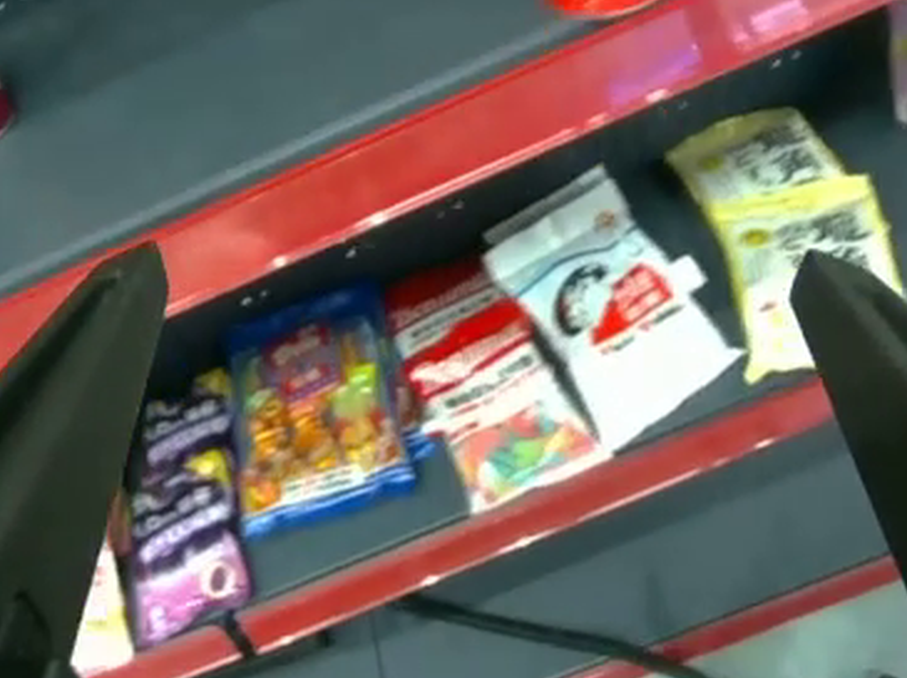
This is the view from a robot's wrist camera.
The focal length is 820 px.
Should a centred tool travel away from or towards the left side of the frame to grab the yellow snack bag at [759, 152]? Away from.
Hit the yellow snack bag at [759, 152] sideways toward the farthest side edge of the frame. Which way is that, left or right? Left.
